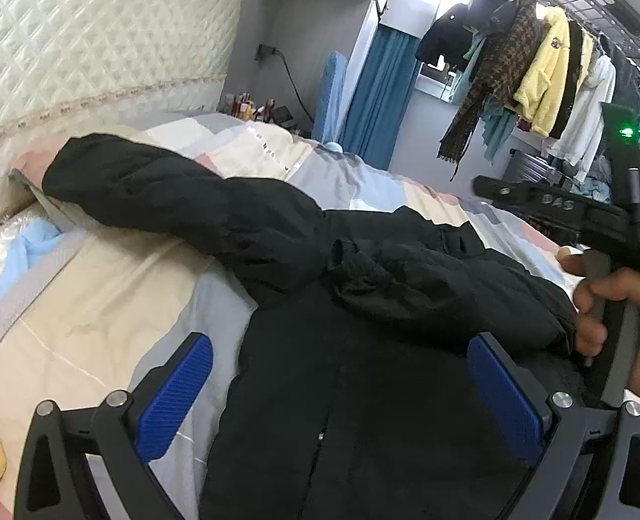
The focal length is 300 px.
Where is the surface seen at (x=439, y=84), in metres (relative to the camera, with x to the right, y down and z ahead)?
(0.850, -1.271, 1.800)

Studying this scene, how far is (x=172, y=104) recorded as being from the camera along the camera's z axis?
2.393 ft

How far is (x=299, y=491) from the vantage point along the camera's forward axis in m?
0.165

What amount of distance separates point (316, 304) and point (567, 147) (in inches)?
66.05

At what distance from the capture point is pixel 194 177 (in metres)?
0.348

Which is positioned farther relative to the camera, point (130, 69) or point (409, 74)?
point (409, 74)

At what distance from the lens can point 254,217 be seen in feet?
1.161

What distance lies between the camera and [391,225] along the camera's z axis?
530mm

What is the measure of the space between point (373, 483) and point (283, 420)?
0.085m

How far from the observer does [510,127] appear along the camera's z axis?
142.9 centimetres

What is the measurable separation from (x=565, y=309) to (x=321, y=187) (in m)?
0.552

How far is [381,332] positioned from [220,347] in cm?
17.0

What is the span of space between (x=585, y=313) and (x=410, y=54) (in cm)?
213.5

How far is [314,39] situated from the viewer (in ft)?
3.757

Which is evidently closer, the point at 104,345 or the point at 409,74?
the point at 104,345

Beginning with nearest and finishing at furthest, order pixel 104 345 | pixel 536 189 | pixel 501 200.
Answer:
1. pixel 536 189
2. pixel 501 200
3. pixel 104 345

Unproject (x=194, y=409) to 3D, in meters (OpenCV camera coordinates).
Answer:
(-0.110, 0.130, 0.224)

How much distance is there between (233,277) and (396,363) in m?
0.218

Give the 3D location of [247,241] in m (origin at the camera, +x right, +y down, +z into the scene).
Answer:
(-0.082, -0.020, 0.334)

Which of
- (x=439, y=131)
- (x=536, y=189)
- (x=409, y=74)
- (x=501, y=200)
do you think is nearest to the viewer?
(x=536, y=189)

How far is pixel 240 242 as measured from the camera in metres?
0.334

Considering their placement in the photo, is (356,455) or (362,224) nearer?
(356,455)

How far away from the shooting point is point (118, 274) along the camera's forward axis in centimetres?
30.2
